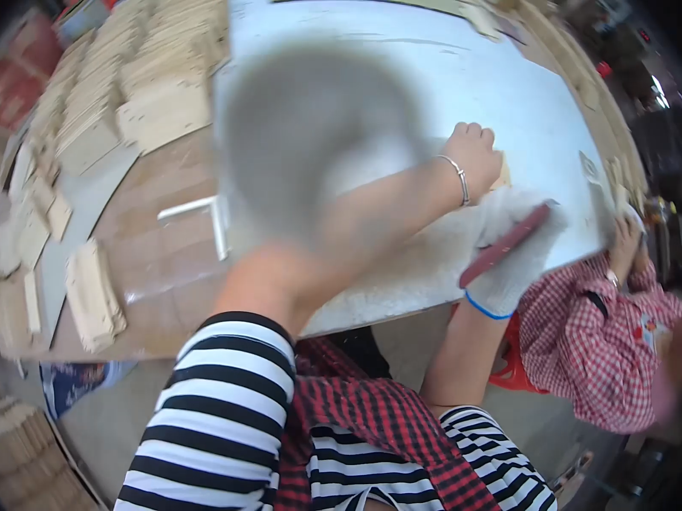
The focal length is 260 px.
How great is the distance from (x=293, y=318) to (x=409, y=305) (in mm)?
172

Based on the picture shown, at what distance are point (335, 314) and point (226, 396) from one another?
0.200m

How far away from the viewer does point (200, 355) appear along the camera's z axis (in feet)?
0.415

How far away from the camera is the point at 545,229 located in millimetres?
145

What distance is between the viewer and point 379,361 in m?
0.407

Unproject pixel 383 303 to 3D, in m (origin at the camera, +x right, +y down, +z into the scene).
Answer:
(0.051, 0.057, 0.308)

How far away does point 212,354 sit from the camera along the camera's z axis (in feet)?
0.420

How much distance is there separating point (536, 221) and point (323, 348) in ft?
1.061

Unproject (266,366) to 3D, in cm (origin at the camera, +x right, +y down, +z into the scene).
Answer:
(-4.1, 6.2, 13.3)

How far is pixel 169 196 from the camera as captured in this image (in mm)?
283

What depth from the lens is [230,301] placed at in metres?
0.163

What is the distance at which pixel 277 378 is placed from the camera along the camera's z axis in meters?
0.135

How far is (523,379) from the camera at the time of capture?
2.027ft

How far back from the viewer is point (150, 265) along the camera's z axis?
0.265 meters

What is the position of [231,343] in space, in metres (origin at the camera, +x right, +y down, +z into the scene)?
(-0.063, 0.051, 0.136)
